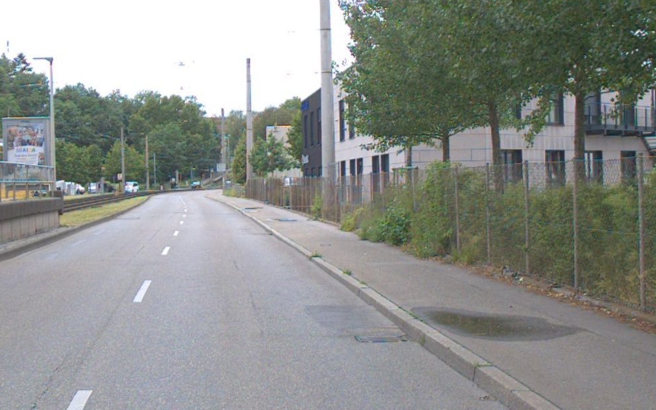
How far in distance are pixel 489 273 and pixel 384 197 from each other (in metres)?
11.2

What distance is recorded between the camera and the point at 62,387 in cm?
795

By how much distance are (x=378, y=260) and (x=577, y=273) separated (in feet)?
21.8

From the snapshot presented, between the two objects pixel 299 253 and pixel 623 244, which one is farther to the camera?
pixel 299 253

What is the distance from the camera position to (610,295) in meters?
12.5

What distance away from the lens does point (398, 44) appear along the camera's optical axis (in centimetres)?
2339

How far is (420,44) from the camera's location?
19941mm

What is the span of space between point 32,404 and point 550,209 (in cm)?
889

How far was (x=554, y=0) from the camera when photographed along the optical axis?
13908 mm

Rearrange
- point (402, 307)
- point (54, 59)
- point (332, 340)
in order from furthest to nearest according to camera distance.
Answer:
1. point (54, 59)
2. point (402, 307)
3. point (332, 340)

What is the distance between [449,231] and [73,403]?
13359 mm

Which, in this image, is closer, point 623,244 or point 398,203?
point 623,244

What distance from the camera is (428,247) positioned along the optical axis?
20.8m

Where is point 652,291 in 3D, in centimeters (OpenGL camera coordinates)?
(330, -84, -1133)

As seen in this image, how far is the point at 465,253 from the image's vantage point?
1858cm

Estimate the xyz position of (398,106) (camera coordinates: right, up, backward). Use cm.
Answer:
(154, 204, -2358)

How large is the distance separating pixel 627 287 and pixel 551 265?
263 centimetres

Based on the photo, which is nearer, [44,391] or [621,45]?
[44,391]

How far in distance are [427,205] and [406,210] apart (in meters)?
2.90

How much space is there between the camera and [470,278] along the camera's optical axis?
15784 mm

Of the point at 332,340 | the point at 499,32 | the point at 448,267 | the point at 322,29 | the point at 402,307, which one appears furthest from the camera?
the point at 322,29

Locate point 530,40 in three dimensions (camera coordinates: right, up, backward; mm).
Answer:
(2570, 1992, -13891)

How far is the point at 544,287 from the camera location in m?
14.2
